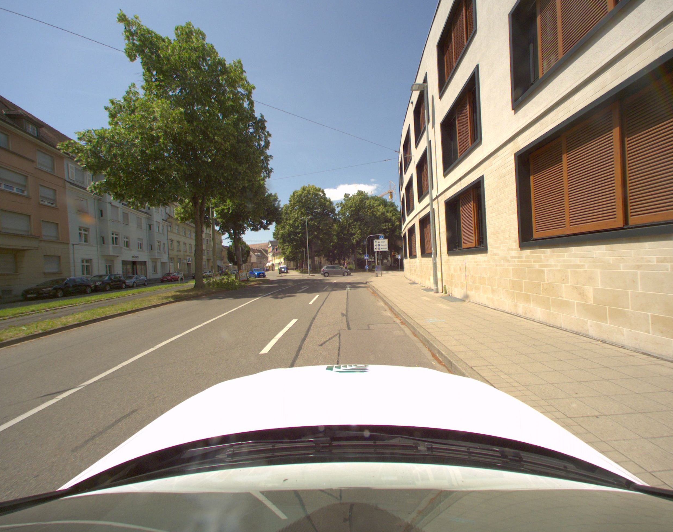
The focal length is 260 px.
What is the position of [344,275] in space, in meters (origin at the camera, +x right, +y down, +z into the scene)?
(1.21, 1.25, 35.32)

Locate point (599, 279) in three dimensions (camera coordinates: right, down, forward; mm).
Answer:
(4020, 205, 3884)

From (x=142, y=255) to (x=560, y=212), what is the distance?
4961 cm

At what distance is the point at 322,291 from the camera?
50.3 ft

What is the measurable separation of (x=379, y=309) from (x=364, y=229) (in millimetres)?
41963

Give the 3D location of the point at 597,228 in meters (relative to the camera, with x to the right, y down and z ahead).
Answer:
(4.18, -0.59, 4.06)

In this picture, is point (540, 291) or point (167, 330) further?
point (167, 330)

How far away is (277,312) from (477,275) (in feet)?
20.4

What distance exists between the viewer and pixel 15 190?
21.0 metres

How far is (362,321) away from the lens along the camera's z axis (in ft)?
22.7

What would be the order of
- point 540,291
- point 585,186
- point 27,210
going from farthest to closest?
point 27,210 → point 540,291 → point 585,186

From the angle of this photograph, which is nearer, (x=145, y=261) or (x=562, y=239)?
(x=562, y=239)

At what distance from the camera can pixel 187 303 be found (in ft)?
36.6

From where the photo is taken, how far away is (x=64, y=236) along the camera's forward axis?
26496mm

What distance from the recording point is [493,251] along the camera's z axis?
6795 millimetres

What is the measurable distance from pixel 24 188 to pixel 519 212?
34.2m

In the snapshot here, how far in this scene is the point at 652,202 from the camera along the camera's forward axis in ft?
11.0

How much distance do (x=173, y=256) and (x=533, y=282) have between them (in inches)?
2354

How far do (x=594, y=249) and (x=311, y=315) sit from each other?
639 cm

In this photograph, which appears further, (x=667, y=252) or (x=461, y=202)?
(x=461, y=202)

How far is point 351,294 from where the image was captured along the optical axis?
43.5 feet

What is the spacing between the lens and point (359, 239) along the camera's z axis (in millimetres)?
53480

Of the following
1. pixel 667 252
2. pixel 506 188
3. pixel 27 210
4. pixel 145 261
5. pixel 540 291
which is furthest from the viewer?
pixel 145 261
